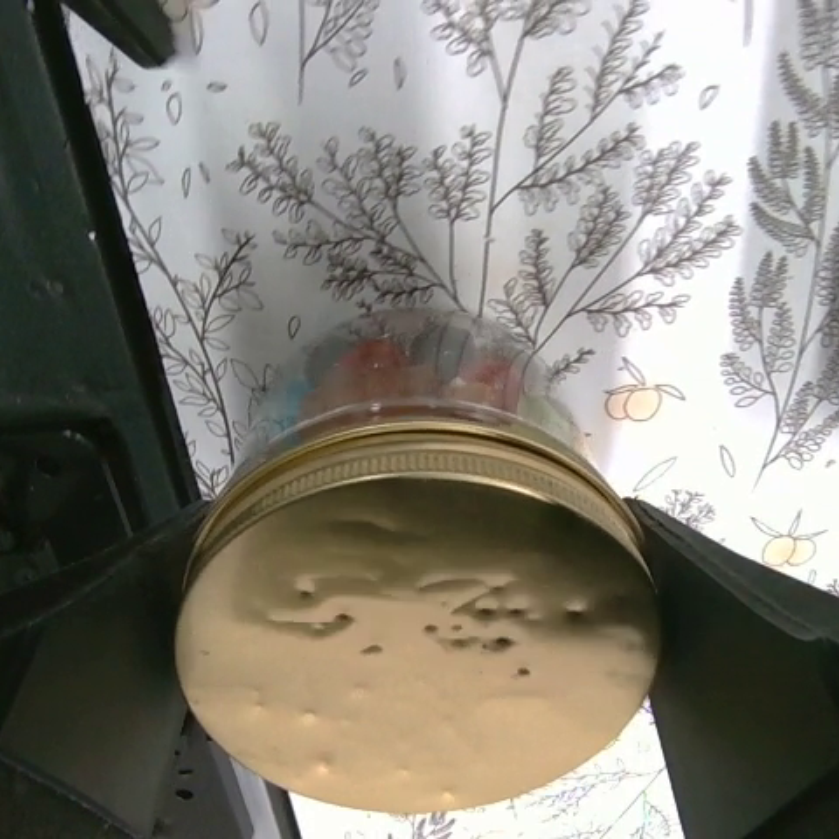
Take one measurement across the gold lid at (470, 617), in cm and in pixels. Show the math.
Physical span ≈ 7.5 cm
Edges: (180, 617), (656, 617)
Apparent span = 656 - 180 = 476 px
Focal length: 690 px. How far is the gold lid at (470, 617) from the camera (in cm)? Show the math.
Distance = focal length × physical span / apparent span = 690 × 7.5 / 476 = 10.9 cm
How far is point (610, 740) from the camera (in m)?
0.122
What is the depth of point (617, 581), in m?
0.105
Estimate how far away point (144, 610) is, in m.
0.106
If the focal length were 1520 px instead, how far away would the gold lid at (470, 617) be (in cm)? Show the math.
Distance = focal length × physical span / apparent span = 1520 × 7.5 / 476 = 23.9 cm
